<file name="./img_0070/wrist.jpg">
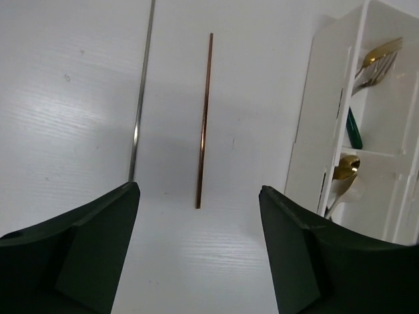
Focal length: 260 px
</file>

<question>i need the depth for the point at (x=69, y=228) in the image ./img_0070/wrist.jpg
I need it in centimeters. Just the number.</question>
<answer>8.1</answer>
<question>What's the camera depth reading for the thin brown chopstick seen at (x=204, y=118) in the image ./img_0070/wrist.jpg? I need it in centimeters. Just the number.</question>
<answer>34.4</answer>
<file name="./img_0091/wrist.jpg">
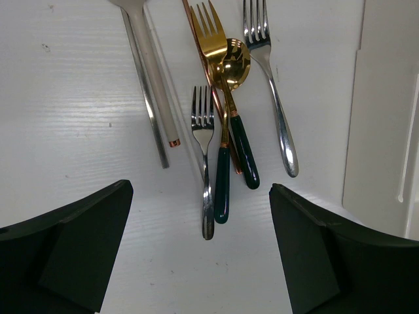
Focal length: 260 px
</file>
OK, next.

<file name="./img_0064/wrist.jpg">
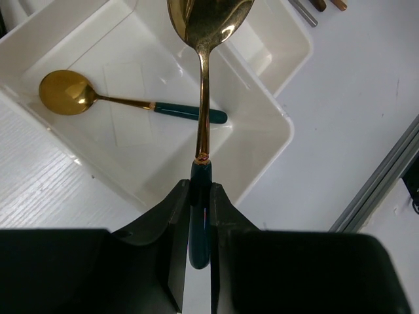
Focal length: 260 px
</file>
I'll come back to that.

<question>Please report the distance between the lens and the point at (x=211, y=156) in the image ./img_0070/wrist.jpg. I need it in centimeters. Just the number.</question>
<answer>35.5</answer>
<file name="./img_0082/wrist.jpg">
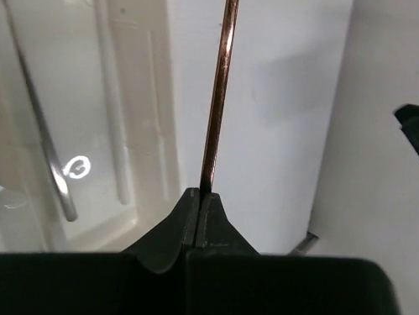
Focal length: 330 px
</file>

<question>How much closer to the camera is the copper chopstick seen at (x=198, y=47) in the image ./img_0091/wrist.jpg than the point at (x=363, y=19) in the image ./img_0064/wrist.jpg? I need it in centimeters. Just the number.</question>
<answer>13.2</answer>
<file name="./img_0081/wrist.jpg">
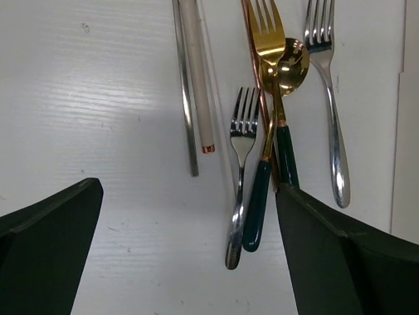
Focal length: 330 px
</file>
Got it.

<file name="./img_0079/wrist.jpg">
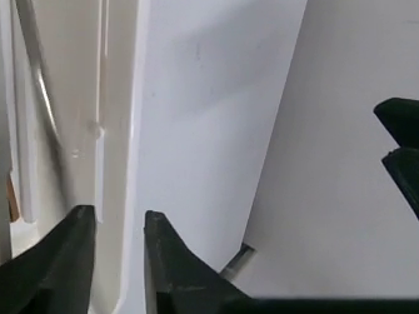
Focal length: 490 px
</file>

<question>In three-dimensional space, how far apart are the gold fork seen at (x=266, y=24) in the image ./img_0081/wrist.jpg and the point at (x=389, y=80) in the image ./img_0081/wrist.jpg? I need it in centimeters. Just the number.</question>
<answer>12.5</answer>
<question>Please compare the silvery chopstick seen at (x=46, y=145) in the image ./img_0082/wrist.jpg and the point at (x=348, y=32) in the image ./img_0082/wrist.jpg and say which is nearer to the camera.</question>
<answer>silvery chopstick seen at (x=46, y=145) in the image ./img_0082/wrist.jpg</answer>
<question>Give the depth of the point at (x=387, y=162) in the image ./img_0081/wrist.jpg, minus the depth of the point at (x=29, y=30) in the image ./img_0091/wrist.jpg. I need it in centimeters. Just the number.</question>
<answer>9.2</answer>
